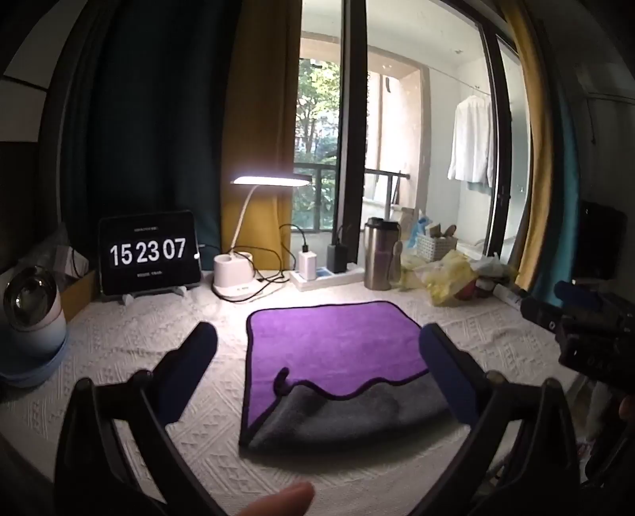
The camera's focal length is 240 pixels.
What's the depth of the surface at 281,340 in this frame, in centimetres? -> 36.1
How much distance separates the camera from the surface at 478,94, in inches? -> 59.0
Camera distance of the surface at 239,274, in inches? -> 20.5
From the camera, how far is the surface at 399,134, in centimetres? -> 238.4
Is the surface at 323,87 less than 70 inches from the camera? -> Yep
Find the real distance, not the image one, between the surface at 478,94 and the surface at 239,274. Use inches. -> 98.5
